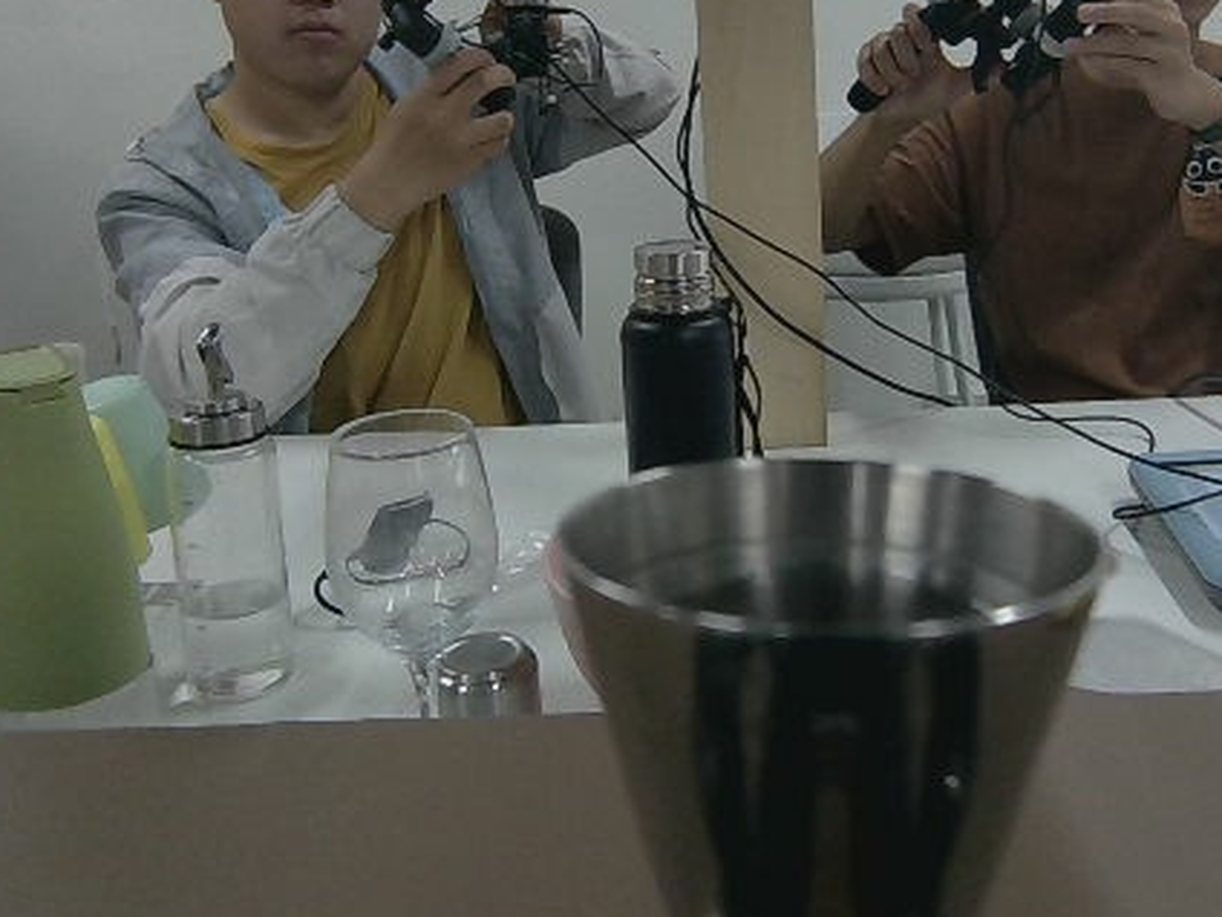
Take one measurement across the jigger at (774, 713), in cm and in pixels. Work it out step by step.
Real size ≈ 4.7 cm
Opposite edges: (606, 713), (1056, 713)
Size in pixels = 1056 - 606 = 450 px
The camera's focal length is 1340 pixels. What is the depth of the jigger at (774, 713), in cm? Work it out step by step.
Depth = focal length * real size / size in pixels = 1340 * 4.7 / 450 = 14.0 cm
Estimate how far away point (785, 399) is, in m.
1.122
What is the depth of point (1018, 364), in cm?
158.6
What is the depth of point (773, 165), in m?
1.083
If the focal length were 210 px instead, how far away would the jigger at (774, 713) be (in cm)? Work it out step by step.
Depth = focal length * real size / size in pixels = 210 * 4.7 / 450 = 2.2 cm
